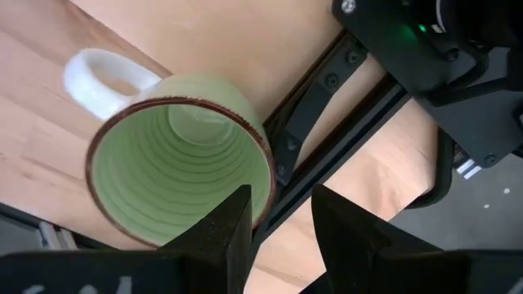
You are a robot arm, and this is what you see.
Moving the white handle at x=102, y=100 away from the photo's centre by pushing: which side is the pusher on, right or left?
Right.
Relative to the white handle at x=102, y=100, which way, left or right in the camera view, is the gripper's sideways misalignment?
Right.
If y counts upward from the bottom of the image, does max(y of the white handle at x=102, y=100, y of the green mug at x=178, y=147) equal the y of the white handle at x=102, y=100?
Yes.
